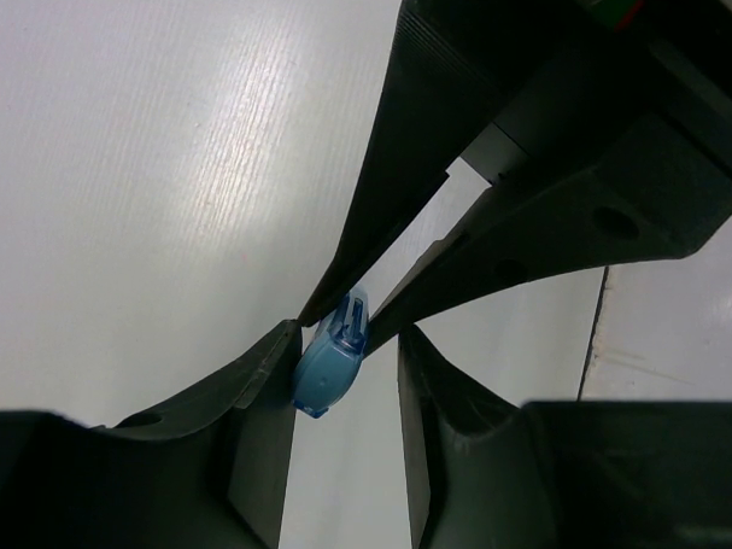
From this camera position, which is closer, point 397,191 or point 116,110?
point 397,191

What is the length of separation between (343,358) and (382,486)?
30.1 cm

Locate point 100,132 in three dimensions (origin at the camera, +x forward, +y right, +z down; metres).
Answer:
(0.312, -0.176, -0.095)

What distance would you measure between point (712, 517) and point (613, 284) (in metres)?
0.48

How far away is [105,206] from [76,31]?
115mm

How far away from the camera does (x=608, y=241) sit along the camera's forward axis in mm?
81

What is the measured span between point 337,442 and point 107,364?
17.5cm

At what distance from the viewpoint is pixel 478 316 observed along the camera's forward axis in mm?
409

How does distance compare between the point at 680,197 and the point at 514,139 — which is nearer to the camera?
the point at 680,197

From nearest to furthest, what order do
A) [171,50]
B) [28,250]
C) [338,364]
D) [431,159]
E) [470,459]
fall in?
[470,459]
[431,159]
[338,364]
[28,250]
[171,50]

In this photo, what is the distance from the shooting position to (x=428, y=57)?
0.245 ft

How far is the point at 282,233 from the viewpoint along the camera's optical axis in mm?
352

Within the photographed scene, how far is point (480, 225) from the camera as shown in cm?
11.0

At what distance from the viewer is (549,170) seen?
0.09 meters

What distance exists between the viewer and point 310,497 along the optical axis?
360mm

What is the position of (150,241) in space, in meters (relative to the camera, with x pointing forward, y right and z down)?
(0.322, -0.148, -0.022)

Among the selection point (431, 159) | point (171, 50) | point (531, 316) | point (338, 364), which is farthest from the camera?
point (531, 316)

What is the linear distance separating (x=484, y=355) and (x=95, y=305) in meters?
0.30

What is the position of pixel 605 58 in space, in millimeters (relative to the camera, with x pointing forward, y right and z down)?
(67, 34, -31)

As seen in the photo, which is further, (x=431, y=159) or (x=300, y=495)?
(x=300, y=495)

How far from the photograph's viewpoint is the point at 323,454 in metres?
0.36

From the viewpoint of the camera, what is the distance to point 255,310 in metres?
0.34

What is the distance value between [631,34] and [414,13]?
1.21 inches
